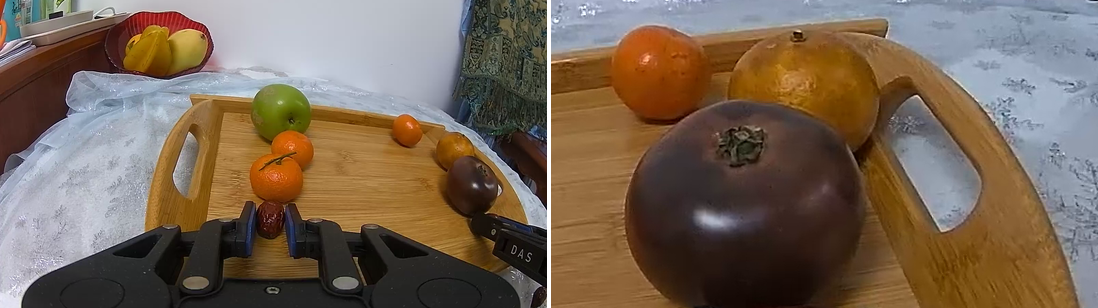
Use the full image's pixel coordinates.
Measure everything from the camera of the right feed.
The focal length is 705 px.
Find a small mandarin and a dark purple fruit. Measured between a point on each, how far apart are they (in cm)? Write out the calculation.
Small mandarin: at (658, 72), depth ≈ 27.6 cm
Dark purple fruit: at (744, 204), depth ≈ 16.9 cm
Gap in the image plane ≈ 6.1 cm
Depth gap = 27.6 − 16.9 = 10.7 cm
Straight-line distance = √(gap in the image plane² + depth gap²) = √(6.1² + 10.7²) = 12.3 cm
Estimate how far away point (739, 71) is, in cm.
24.9
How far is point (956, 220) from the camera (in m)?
0.218
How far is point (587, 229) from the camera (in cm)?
22.8
